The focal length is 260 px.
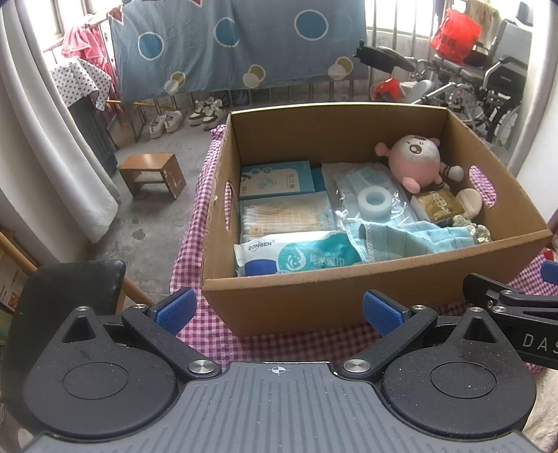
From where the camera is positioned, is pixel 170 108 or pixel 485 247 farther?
pixel 170 108

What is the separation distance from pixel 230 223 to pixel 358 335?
0.610 feet

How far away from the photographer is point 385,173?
38.6 centimetres

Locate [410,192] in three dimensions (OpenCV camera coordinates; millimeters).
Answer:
(194, -59, 358)

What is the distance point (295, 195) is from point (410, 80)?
1.53 meters

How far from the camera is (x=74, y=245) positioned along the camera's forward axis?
922 millimetres

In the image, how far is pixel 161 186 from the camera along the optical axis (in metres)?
1.22

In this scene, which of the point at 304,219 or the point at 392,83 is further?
the point at 392,83

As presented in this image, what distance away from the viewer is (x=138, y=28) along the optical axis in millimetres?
1158

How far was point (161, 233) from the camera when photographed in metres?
1.02

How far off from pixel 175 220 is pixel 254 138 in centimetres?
79.4

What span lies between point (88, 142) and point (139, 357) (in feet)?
4.83

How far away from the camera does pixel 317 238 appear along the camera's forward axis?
26.7cm

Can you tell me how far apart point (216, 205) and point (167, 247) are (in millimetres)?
832

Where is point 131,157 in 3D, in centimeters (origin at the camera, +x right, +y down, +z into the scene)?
(-74.9, -37.2, 112.6)

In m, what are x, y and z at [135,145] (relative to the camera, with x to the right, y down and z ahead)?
(-1.037, -0.612, 1.588)

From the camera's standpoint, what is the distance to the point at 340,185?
1.229 ft

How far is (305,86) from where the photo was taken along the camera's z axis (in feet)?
5.37

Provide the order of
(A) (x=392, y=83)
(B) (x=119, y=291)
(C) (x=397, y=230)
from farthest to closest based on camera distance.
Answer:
1. (A) (x=392, y=83)
2. (B) (x=119, y=291)
3. (C) (x=397, y=230)

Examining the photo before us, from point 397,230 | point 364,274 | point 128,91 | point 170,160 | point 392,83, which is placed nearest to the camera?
point 364,274

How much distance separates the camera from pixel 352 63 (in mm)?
1435

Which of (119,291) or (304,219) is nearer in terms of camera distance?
(304,219)

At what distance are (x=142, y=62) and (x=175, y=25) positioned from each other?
358 mm
